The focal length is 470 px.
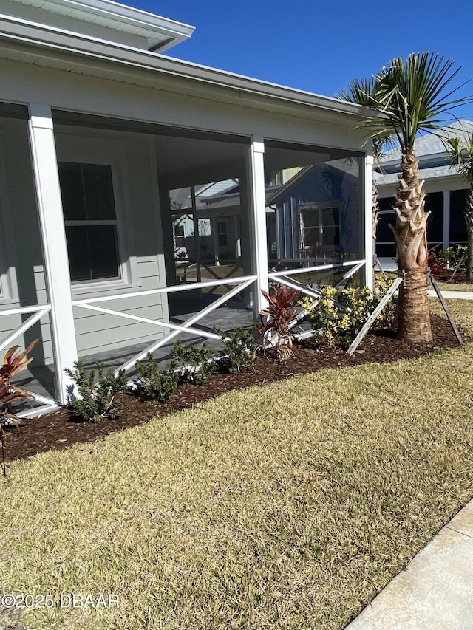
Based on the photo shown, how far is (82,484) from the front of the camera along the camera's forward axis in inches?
131

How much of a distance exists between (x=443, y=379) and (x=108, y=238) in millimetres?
4952

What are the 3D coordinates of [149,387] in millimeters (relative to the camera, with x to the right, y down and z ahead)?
(-905, 755, 4875)

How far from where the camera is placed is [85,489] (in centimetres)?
325

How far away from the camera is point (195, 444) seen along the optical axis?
386 cm

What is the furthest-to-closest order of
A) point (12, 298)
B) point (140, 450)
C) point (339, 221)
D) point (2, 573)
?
point (339, 221), point (12, 298), point (140, 450), point (2, 573)

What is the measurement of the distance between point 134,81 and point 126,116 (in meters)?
0.33

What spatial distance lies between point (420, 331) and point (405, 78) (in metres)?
3.29

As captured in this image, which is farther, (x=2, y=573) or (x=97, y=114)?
(x=97, y=114)

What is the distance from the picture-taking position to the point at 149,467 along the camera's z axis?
3.52m

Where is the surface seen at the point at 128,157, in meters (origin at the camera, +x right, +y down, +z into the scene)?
(-1.61, -2.35, 6.98)

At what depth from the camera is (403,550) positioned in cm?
251

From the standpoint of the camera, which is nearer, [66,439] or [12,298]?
[66,439]

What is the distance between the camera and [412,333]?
652 cm

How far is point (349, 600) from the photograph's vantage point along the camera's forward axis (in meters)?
2.20

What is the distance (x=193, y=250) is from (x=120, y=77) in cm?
719

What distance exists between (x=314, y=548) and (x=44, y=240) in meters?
3.37

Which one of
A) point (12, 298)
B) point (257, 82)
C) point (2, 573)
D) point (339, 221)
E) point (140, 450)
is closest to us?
point (2, 573)

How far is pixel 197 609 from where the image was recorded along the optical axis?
2.18 meters

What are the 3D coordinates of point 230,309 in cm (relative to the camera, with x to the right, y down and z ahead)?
(-12, -13, 1030)

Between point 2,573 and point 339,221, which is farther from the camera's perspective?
point 339,221

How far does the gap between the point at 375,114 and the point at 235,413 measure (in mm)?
4813

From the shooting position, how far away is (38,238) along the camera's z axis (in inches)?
249
